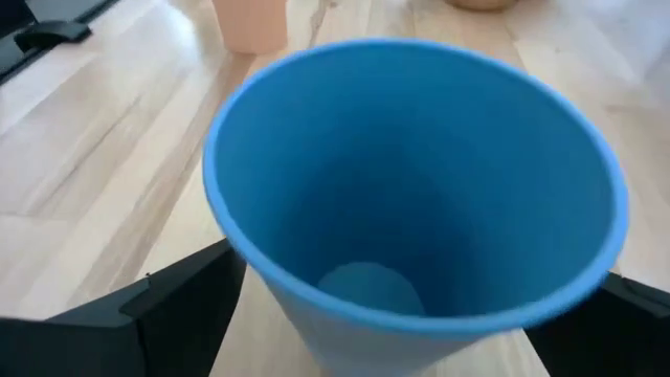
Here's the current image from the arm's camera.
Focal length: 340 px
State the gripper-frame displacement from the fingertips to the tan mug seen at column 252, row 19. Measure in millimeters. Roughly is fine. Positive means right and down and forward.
(-80, -90, +212)
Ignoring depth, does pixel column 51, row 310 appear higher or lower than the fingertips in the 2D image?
lower
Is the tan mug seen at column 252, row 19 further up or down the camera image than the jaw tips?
up
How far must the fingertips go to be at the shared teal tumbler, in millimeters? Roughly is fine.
30
